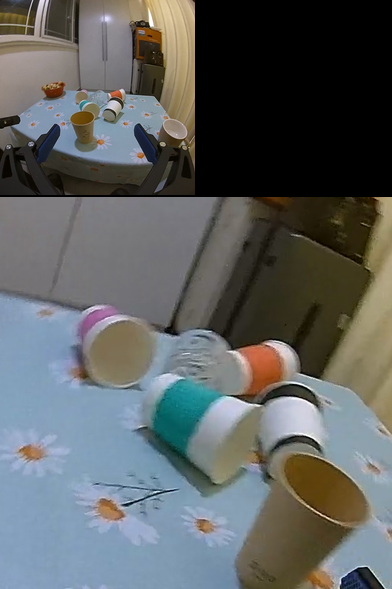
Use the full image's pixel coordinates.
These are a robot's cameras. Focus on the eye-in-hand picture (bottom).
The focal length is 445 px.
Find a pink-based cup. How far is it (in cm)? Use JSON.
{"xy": [116, 344], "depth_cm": 43.2}
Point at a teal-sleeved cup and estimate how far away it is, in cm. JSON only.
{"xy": [203, 427], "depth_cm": 35.6}
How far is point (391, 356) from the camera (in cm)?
121.8
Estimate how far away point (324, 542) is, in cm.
25.4
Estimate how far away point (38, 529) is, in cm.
27.4
